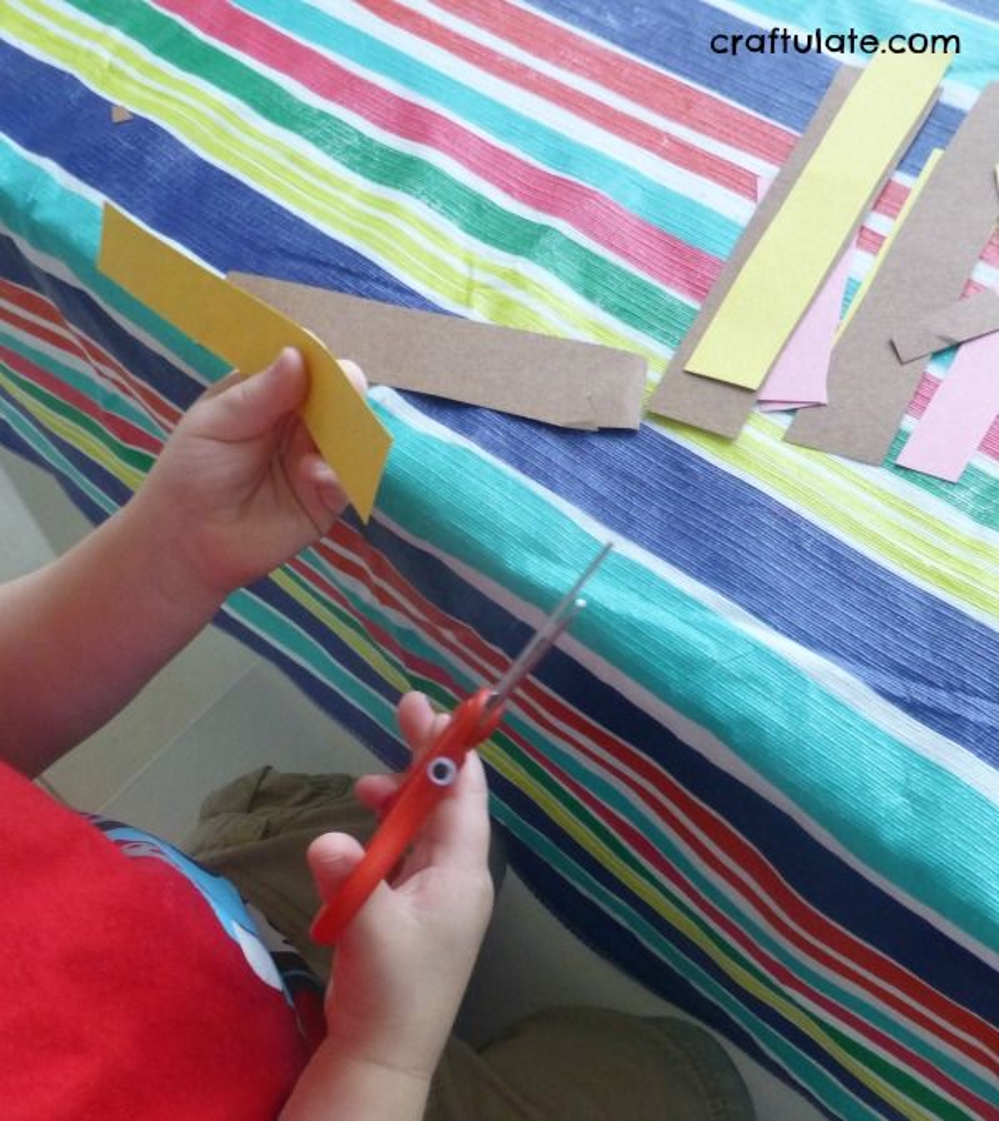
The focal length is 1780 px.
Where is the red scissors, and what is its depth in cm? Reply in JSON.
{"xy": [442, 770], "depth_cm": 46.3}
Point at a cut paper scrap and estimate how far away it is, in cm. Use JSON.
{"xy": [467, 357], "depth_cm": 53.3}
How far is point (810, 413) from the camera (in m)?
0.513
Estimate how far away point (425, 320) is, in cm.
54.2
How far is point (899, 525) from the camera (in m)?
0.492
